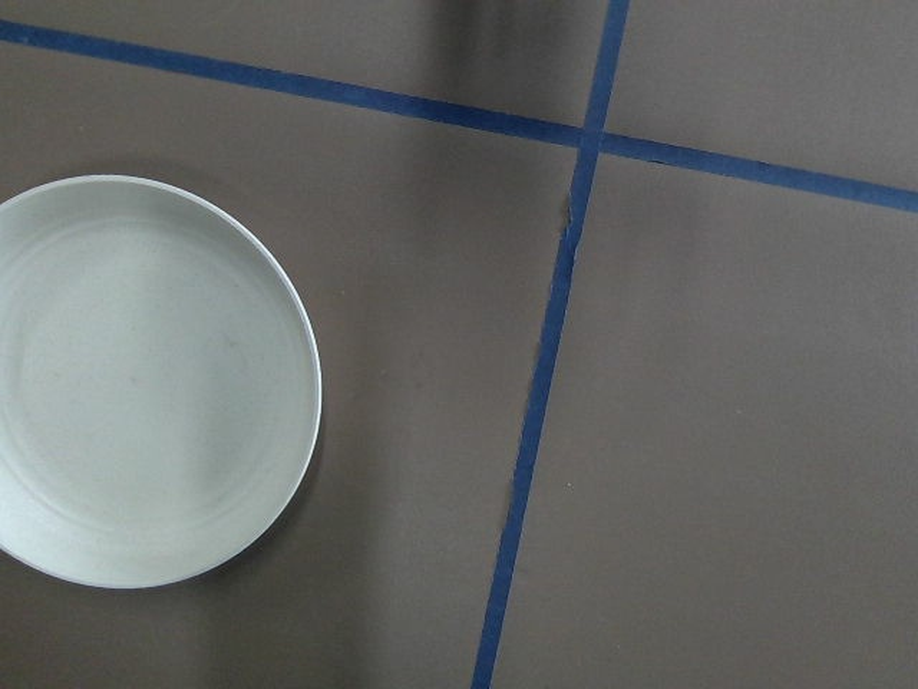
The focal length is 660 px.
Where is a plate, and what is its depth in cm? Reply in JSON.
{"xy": [161, 381], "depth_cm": 34.7}
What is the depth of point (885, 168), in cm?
33.3
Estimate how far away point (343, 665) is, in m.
0.36
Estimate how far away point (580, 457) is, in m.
0.35
